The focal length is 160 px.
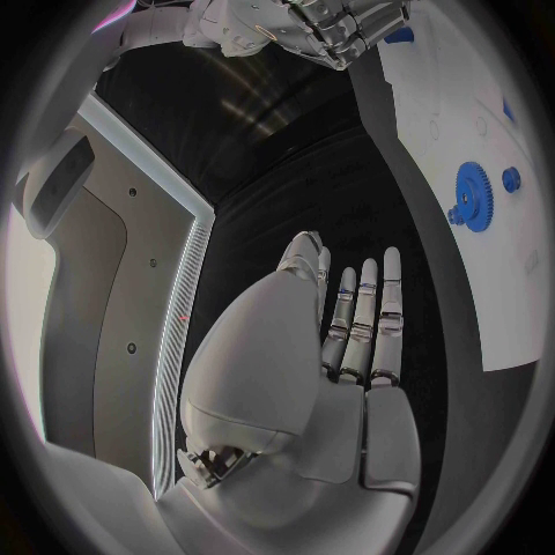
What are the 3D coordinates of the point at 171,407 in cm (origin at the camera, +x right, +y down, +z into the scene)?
(-93.9, 91.4, 100.5)

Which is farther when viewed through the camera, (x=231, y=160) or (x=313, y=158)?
(x=231, y=160)

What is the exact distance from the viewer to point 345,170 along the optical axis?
31.12 inches

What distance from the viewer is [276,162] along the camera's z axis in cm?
134.4

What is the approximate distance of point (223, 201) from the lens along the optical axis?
75.64 inches

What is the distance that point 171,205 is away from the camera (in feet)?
4.931

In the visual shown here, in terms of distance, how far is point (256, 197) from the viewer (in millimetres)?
1345

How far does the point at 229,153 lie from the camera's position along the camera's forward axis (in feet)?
4.486

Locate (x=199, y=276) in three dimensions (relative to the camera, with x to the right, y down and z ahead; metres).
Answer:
(-0.853, -0.007, 1.564)

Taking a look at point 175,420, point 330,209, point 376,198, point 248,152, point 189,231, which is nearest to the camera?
point 376,198

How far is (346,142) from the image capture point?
2.836ft

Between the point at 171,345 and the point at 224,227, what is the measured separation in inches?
42.59

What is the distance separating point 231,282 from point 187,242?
95.8 centimetres

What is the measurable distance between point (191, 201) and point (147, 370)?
159.1cm

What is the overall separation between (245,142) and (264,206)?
606 mm

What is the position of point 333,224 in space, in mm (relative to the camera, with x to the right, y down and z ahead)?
(268, -207, 724)

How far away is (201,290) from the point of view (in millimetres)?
1418

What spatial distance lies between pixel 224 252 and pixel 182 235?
2.328 ft

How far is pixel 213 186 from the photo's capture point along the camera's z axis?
1760 mm

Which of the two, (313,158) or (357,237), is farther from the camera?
(313,158)

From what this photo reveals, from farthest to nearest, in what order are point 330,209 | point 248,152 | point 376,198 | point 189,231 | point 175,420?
point 189,231 → point 248,152 → point 175,420 → point 330,209 → point 376,198

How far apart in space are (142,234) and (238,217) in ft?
3.230

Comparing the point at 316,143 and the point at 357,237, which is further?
the point at 316,143
